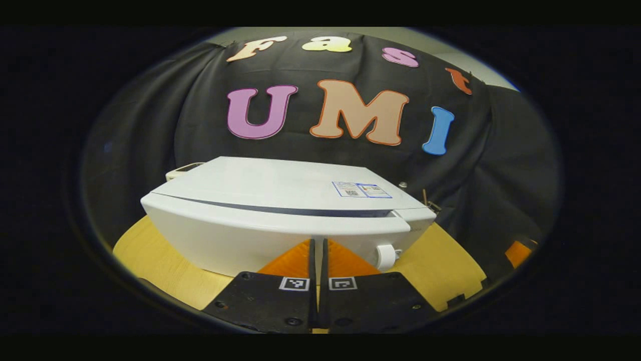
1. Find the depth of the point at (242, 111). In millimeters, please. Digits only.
525
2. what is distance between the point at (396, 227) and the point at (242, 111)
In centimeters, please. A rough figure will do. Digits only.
66
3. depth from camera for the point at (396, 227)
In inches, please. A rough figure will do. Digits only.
6
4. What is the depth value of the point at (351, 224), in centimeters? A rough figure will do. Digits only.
15
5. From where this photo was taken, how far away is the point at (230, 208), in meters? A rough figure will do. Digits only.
0.14
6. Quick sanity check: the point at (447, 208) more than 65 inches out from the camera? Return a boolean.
false
